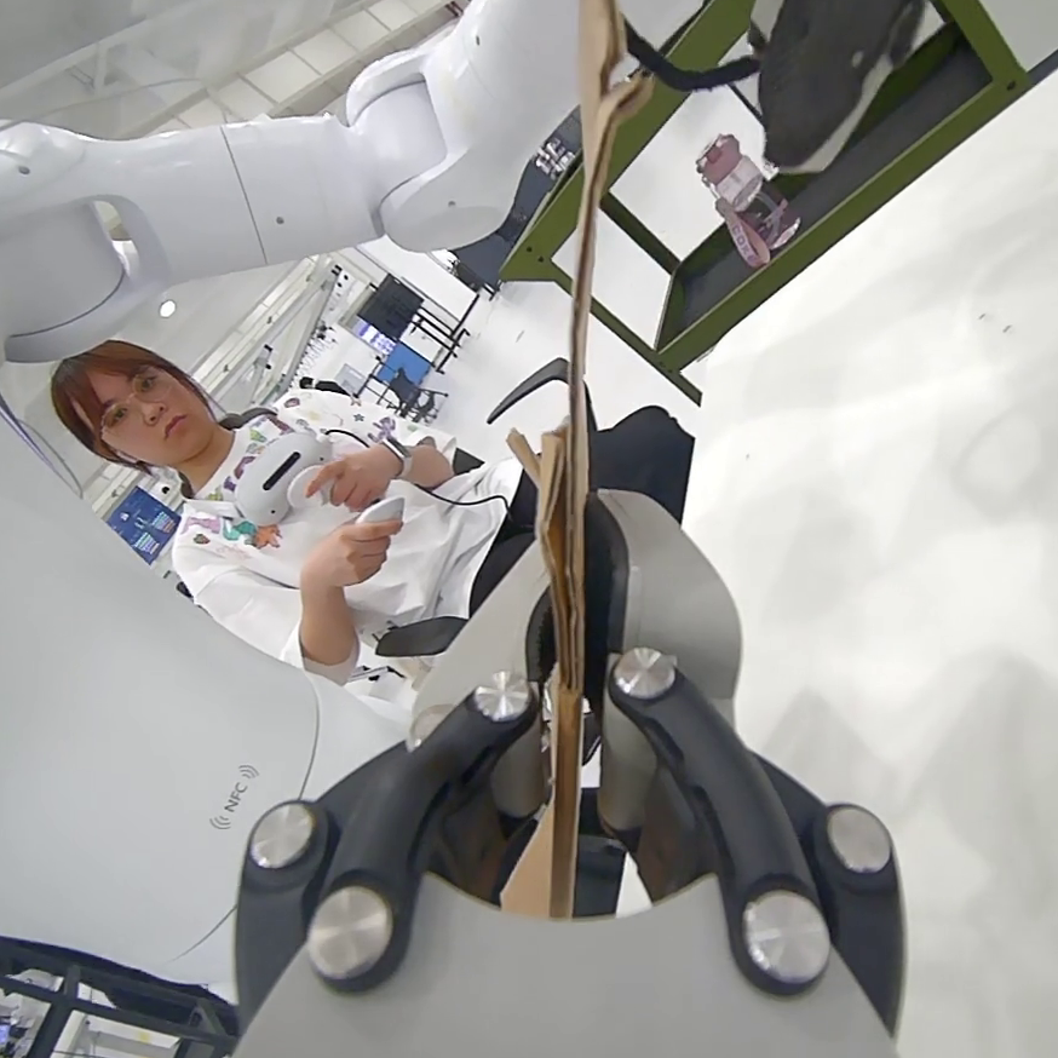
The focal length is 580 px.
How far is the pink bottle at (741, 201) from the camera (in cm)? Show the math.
Physical size ≈ 19.3 cm
Edges: (703, 155), (780, 247)
Size in the image = sqrt((780 - 703)^2 + (247 - 155)^2) = 120 px
Distance = focal length * physical size / size in the image = 580 * 19.3 / 120 = 93.3 cm
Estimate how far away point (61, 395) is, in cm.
76.1
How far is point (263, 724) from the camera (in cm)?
37.2
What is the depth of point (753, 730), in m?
0.317
